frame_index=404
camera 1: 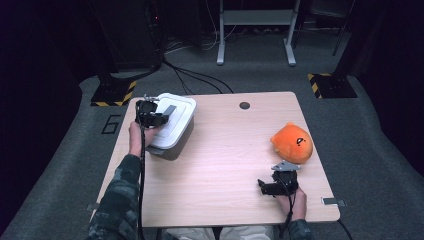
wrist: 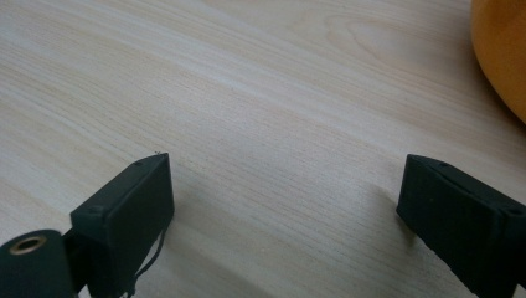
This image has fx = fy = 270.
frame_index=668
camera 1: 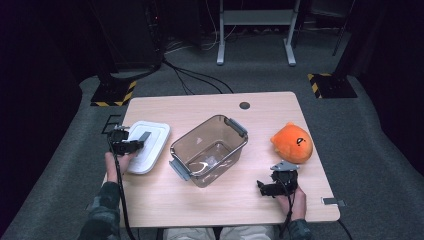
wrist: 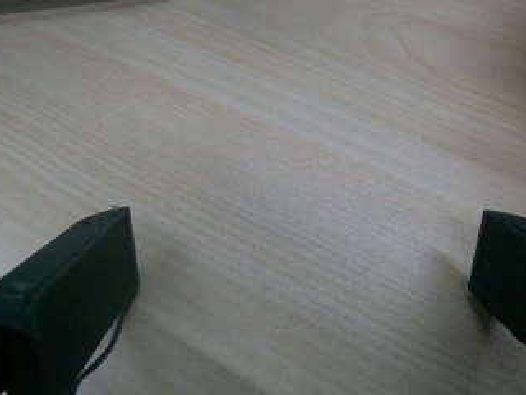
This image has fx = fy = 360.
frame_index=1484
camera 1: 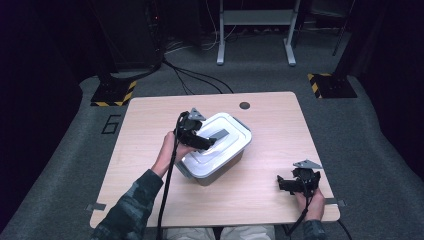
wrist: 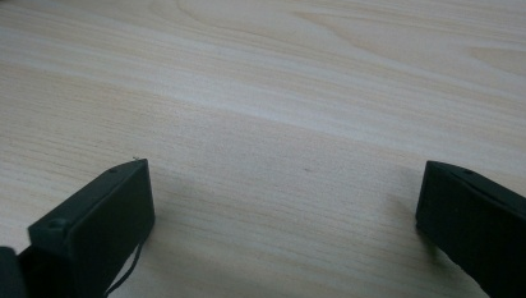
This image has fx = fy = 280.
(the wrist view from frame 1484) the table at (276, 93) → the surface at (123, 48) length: 81 millimeters.
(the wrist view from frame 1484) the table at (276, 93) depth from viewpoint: 126 millimeters.
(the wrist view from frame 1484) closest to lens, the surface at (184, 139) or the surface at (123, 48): The surface at (184, 139).
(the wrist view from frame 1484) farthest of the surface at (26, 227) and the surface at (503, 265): The surface at (26, 227).
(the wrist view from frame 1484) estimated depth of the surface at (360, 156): 112 millimeters.
